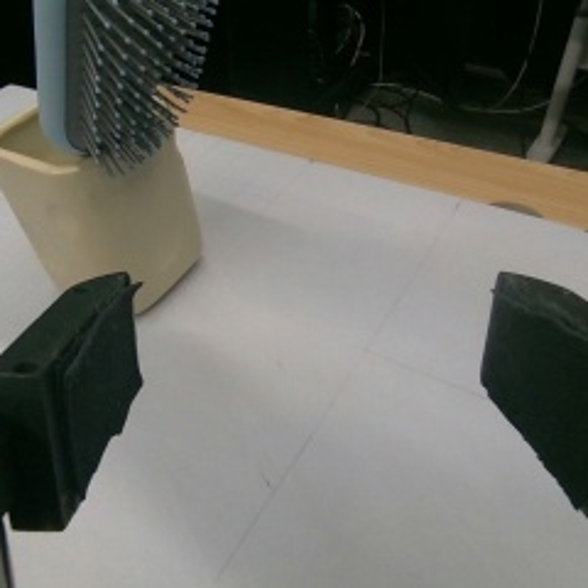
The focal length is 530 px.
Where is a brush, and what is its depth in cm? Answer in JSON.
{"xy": [118, 47], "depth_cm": 19.1}
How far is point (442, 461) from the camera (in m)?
0.238
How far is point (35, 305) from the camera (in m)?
0.339
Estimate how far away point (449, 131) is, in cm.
170.0
